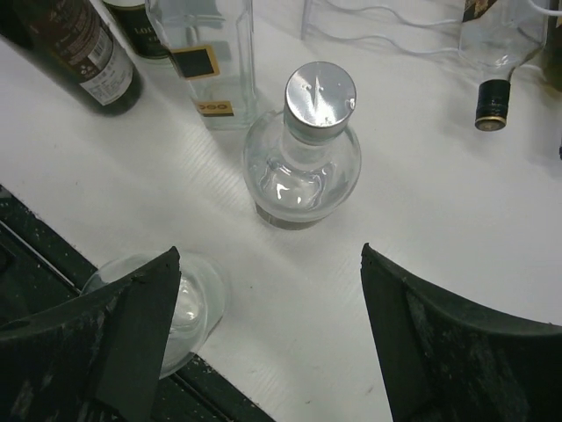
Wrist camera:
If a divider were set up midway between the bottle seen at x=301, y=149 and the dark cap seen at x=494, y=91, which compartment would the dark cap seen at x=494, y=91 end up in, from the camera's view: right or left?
Right.

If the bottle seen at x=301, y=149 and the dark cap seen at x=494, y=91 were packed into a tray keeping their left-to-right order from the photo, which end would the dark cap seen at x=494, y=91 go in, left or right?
Right.

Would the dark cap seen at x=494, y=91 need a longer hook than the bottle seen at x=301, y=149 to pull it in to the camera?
Yes.

